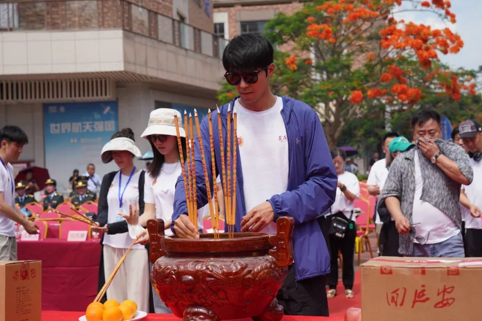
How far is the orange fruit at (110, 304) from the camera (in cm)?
228.7
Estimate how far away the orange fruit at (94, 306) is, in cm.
223.6
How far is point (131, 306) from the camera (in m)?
2.324
